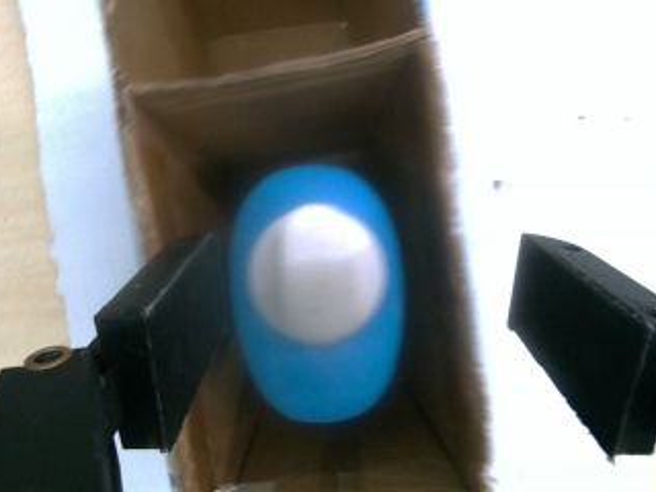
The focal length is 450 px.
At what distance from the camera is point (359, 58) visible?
0.134 m

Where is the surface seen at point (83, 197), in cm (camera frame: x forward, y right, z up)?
(28.8, -16.1, 3.2)

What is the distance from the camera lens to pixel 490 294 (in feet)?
0.976

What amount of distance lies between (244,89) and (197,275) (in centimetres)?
7.3

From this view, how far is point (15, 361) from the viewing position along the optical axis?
29.1 centimetres

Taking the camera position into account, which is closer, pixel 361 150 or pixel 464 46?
pixel 361 150

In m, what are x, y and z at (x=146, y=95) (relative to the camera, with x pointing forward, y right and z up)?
(0.130, -0.054, 0.045)

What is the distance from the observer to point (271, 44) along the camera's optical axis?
0.291 meters

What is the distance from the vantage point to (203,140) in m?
0.177

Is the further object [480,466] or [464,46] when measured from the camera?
[464,46]

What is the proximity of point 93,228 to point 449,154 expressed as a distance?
0.801 feet

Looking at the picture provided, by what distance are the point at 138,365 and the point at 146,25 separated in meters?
0.144

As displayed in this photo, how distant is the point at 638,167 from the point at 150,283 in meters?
0.337

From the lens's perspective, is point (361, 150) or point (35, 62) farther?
point (35, 62)

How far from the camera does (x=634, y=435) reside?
0.243ft

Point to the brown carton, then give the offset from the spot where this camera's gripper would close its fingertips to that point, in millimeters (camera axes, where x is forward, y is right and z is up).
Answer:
(279, 101), offset (42, -26, 57)

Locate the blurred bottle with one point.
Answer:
[318,363]

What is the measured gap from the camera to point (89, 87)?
290 mm

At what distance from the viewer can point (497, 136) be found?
0.301 meters
